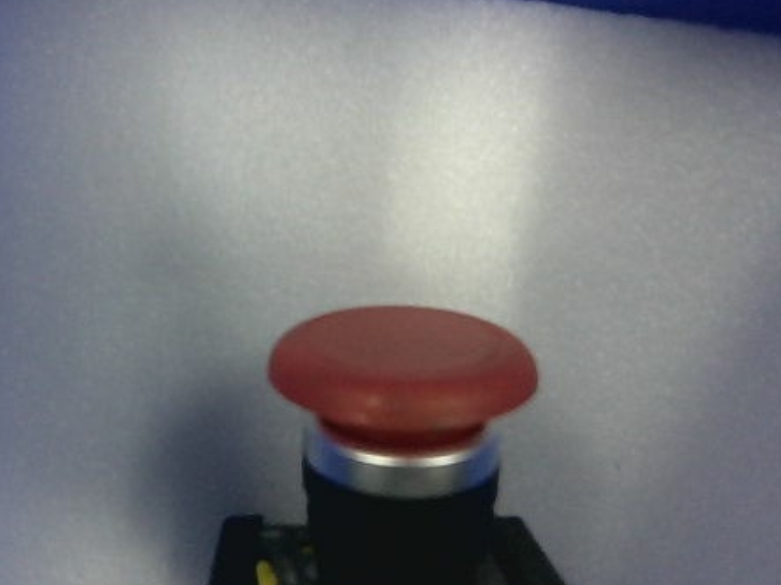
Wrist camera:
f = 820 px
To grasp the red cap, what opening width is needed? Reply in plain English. That'd be about 4.3 centimeters.
